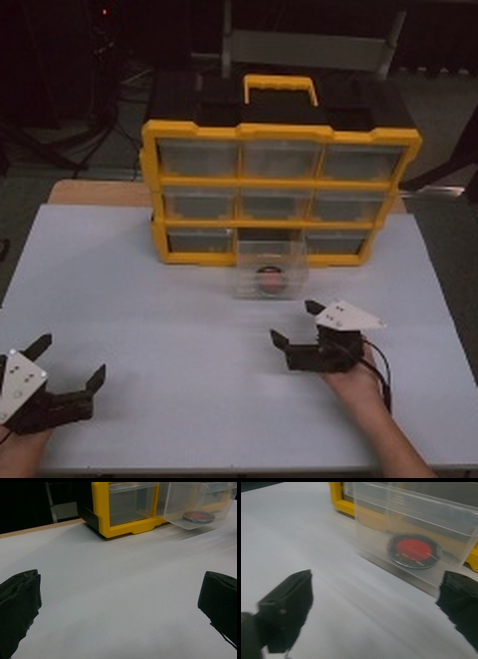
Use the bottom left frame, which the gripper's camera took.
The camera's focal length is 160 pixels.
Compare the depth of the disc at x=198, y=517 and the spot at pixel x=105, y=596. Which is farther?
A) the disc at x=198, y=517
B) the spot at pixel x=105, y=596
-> A
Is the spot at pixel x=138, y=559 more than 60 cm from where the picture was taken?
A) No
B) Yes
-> A
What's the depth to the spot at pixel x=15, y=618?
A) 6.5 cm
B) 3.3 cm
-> A
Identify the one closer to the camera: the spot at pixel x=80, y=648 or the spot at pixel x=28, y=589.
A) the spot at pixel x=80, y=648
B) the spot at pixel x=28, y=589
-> B
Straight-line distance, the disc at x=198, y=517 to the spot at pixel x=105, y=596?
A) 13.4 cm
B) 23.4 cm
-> B
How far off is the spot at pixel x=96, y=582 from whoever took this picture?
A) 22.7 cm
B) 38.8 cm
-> A
